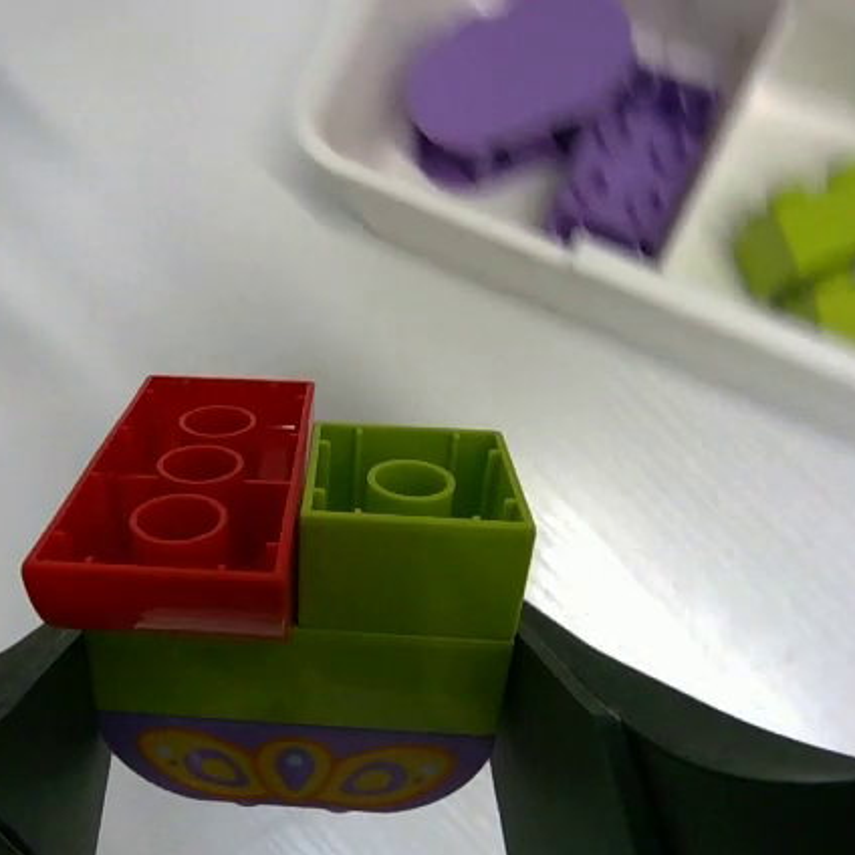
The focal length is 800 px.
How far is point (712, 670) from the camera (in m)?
0.23
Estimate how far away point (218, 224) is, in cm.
26.3
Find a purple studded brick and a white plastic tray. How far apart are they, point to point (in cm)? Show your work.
Purple studded brick: pixel (503, 91), depth ~ 21.7 cm
White plastic tray: pixel (819, 79), depth ~ 22.4 cm
Gap across the image ~ 9.3 cm
Depth gap = 22.4 - 21.7 = 0.7 cm
Straight-line distance = sqrt(gap across the image**2 + depth gap**2) = sqrt(9.3**2 + 0.7**2) = 9.3 cm
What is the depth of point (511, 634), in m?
0.12
